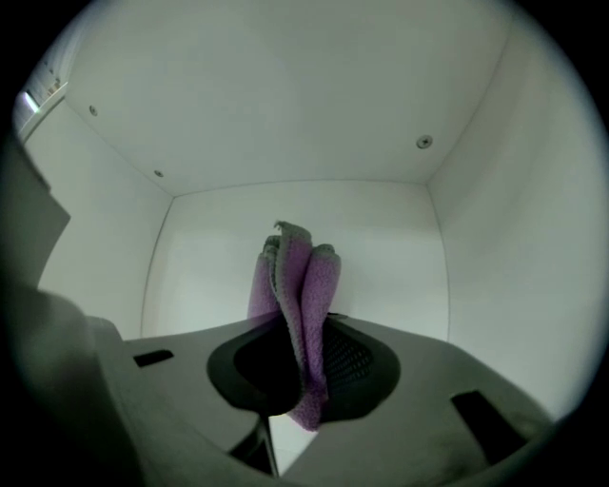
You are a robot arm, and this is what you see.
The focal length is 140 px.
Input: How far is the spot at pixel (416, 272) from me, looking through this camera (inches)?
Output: 4.3
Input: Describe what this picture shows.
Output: A gripper with black pads holds a folded purple cloth with a grey-green edge inside a plain white box-like space with a few screws in its walls.
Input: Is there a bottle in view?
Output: No, there is no bottle in view.
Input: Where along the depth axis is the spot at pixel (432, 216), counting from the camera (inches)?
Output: 4.8
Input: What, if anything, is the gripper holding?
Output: It is holding a folded purple cloth with a grey-green edge.
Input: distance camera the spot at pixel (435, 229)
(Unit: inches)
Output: 4.6
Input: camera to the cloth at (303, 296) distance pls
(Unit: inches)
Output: 3.7
